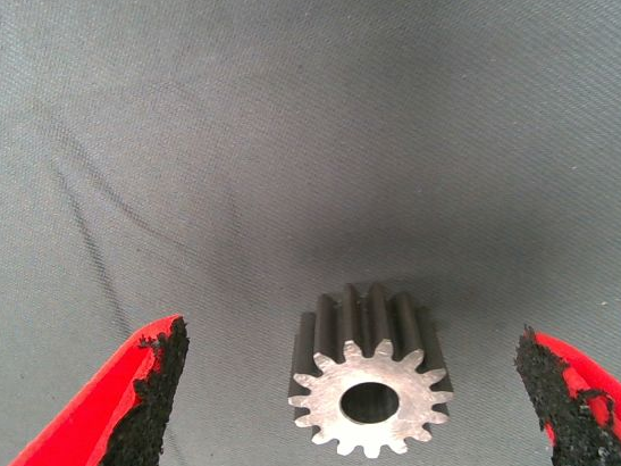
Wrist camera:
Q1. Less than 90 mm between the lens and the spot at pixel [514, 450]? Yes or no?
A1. No

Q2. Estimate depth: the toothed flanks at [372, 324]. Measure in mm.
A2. 117 mm

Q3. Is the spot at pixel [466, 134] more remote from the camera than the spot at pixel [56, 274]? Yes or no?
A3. No

